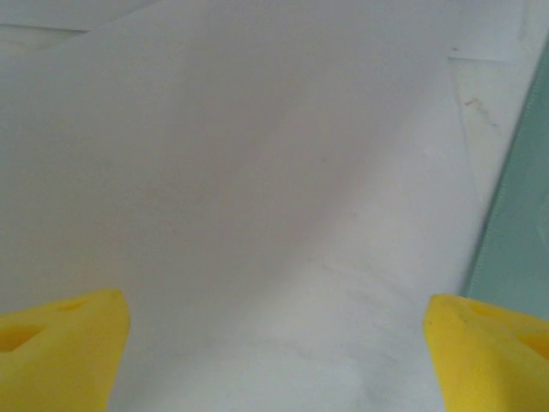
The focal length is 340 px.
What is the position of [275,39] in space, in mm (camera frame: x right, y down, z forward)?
(1, -52, 105)

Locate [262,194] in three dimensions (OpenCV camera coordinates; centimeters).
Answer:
(-0.4, -0.3, 11.4)

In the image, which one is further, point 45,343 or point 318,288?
point 318,288

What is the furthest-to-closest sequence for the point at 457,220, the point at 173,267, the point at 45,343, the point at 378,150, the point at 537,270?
the point at 537,270, the point at 457,220, the point at 378,150, the point at 173,267, the point at 45,343

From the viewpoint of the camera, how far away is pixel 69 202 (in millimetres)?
92

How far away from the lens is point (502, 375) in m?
0.06

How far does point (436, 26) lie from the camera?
0.13 m

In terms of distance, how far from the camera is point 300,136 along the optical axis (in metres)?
0.12

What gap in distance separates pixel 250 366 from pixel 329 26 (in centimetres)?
12.4

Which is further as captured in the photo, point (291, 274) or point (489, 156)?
point (489, 156)

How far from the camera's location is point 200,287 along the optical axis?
11.2 centimetres

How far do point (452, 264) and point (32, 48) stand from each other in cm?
17.9

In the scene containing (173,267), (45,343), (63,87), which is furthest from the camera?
(173,267)

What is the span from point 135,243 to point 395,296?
111mm

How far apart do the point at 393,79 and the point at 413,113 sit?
0.02 m

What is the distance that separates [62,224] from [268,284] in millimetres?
68

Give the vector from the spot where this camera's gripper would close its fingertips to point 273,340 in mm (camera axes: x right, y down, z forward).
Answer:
(-1, 22, 32)

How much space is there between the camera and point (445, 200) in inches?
5.90

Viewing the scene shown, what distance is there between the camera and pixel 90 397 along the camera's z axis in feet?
0.26

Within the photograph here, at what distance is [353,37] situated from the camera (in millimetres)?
116

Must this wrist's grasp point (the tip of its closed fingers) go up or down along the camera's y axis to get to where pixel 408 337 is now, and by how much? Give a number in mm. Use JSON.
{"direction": "down", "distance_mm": 33}

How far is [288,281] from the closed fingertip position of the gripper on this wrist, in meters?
0.03

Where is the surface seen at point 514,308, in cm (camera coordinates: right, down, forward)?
(13.7, 5.9, 18.9)

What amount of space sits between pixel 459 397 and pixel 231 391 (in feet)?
0.26

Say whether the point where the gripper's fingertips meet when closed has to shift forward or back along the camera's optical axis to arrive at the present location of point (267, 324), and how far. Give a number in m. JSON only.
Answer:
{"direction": "forward", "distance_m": 0.030}

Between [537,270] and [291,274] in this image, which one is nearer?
[291,274]

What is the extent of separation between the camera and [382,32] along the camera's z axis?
12.0cm
